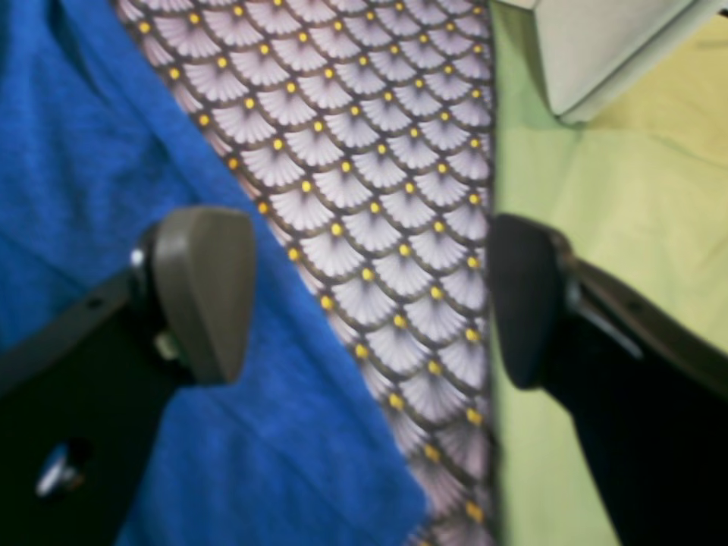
Looking at this photo, what's the depth of point x=108, y=368 (metres)? A rough figure will do. Tell me briefly.
Answer:
Point x=108, y=368 sits 0.07 meters from the camera.
From this vantage point, how far off is point x=417, y=142 (metres)? A rough figure will do. Tell me briefly.
Answer:
Point x=417, y=142 sits 0.26 meters from the camera.
how far away is point x=462, y=181 from the camera in this shot
In metres, please. A rough figure will do. Tell me briefly.
Answer:
Point x=462, y=181 appears at a camera distance of 0.25 meters.
Can you tell how far point x=672, y=196 is from the camera (metres)? A rough figure will do. Tell me briefly.
Answer:
The range from the camera to point x=672, y=196 is 0.30 meters.
Need depth of point x=435, y=66 from the camera. In metres, please. A rough figure will do. Tell me briefly.
Answer:
From the lens, point x=435, y=66 is about 0.28 meters away.
Which of point x=101, y=115 and point x=560, y=204 is at the greater distance from the camera? Tell me briefly.
Answer:
Of point x=101, y=115 and point x=560, y=204, the one with the larger depth is point x=560, y=204.
